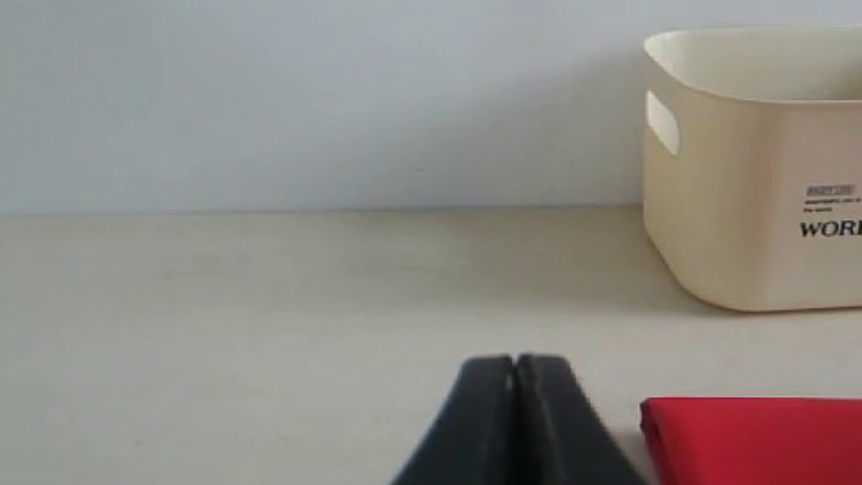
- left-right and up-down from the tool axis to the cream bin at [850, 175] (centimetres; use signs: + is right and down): +19.5, +10.8
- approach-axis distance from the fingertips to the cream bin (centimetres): 38.8
